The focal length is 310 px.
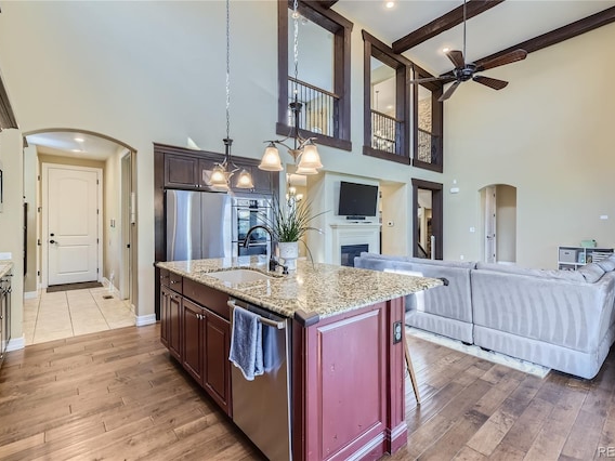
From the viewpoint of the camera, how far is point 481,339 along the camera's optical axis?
3.01 metres

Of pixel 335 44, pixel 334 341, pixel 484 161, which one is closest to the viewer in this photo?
pixel 334 341

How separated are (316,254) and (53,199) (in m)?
5.25

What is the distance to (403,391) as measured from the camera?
1.79m

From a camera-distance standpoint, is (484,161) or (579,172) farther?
(484,161)

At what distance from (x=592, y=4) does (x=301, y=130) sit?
19.7 feet

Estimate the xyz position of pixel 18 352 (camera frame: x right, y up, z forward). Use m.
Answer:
(-2.82, -1.20, 3.20)

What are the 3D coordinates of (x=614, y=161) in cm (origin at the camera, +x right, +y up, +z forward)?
(611, 137, 593)

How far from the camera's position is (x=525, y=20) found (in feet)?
20.1

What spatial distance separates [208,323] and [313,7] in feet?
19.5

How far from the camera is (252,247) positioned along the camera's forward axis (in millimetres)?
4841

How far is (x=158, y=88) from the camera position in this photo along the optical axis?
411cm

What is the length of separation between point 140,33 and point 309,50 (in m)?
3.96

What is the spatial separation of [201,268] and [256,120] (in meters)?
3.06

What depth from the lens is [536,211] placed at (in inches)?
275

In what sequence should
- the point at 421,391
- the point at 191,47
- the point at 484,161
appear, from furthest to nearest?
the point at 484,161 > the point at 191,47 > the point at 421,391

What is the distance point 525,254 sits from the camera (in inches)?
281

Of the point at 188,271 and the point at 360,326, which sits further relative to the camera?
the point at 188,271

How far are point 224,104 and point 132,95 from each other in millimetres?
1163

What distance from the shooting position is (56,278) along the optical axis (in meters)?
6.42

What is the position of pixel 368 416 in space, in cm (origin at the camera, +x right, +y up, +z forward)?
(33, -98, 164)

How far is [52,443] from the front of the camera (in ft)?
6.23
